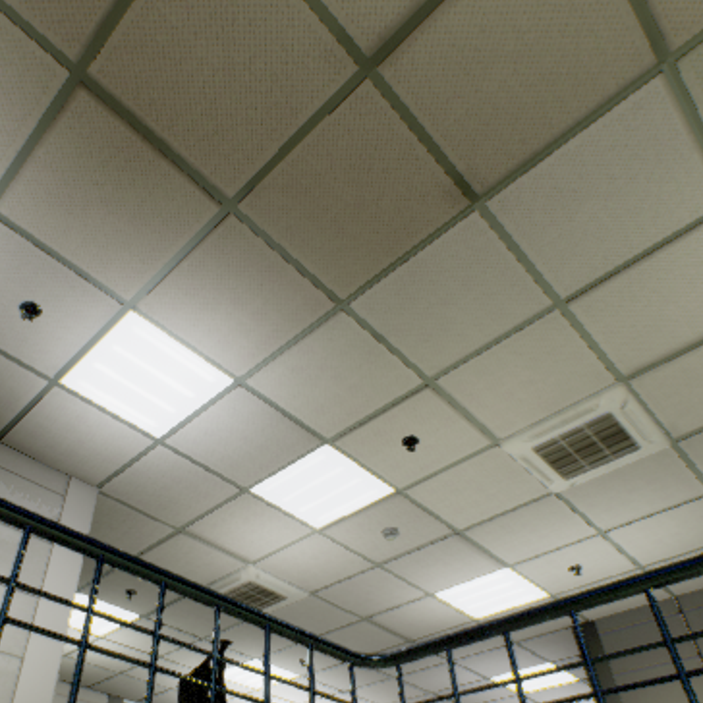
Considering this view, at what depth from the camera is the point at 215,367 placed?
4.50 m

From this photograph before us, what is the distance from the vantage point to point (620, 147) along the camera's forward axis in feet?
12.3

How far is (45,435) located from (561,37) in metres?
4.34

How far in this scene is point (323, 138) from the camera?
11.5 ft

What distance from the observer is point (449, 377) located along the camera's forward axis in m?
4.78

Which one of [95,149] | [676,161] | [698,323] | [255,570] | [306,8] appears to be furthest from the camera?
[255,570]

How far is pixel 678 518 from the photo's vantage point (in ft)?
20.9

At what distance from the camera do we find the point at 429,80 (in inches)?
133

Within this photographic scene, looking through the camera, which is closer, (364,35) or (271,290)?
(364,35)

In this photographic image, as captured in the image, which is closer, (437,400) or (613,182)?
(613,182)

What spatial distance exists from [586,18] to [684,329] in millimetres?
2271

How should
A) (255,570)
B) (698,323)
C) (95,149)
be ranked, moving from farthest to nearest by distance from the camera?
(255,570), (698,323), (95,149)

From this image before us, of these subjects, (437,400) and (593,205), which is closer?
(593,205)

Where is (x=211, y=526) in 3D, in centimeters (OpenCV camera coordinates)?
(-142, 177, 590)

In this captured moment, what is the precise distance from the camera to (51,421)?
4.70 meters

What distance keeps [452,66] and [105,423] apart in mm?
3435

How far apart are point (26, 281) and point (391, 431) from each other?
297 centimetres

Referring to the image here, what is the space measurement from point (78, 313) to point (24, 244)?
57 centimetres

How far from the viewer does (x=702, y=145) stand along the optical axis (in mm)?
3810

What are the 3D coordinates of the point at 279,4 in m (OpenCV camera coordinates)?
(-0.37, -1.54, 3.07)

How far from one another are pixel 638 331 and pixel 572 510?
7.37 feet

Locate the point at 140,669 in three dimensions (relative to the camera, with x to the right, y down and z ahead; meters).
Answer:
(-3.22, 4.85, 8.43)

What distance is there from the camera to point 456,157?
3.66 metres
